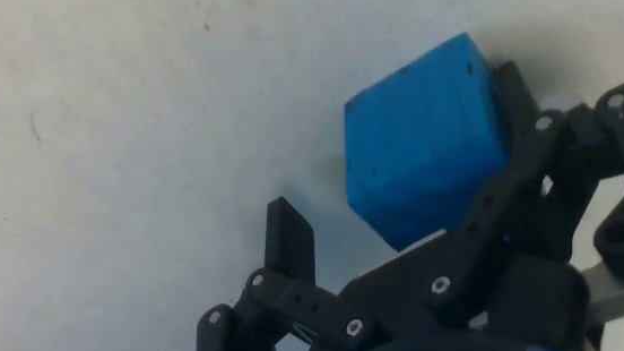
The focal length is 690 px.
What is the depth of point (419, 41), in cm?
22.7
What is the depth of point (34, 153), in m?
0.266
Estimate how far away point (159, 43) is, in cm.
22.8
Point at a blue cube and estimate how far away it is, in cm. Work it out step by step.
Pixel: (425, 129)
Edge pixels: (347, 196), (496, 108)
Size in pixels = √((496 − 347)² + (196 − 108)²) = 173 px
Real size ≈ 5.1 cm
Distance from the camera = focal length × real size / size in pixels = 690 × 5.1 / 173 = 20.3 cm
